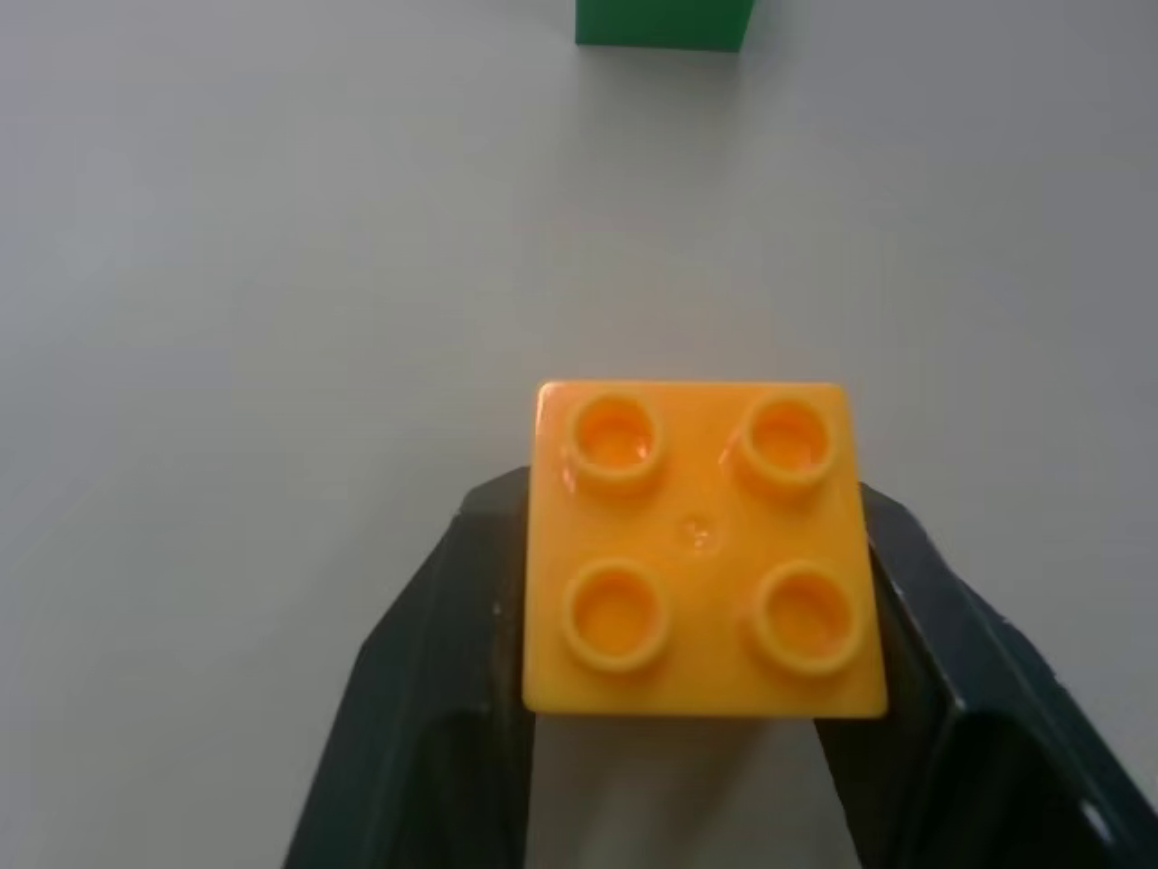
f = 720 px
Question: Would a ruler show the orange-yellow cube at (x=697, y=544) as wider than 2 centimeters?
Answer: Yes

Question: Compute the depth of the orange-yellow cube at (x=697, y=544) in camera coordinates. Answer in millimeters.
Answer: 70 millimeters

